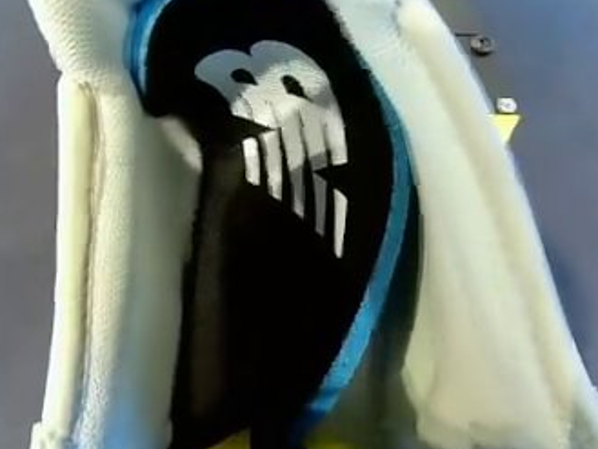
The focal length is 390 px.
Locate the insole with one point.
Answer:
(282, 184)

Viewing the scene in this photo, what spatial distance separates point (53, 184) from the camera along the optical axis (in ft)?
0.507

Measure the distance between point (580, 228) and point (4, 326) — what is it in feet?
0.861

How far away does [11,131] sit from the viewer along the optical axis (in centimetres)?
16.6

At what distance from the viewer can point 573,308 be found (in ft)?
0.385

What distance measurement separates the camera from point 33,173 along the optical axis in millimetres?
158

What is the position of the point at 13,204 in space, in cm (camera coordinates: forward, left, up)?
(15.6, 14.4, 1.6)

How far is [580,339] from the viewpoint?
115 mm

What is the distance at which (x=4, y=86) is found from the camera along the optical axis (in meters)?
0.175

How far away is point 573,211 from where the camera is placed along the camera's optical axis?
0.122 m

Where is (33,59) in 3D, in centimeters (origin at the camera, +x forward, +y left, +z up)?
(17.4, 15.4, 10.6)

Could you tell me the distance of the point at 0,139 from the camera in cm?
16.6
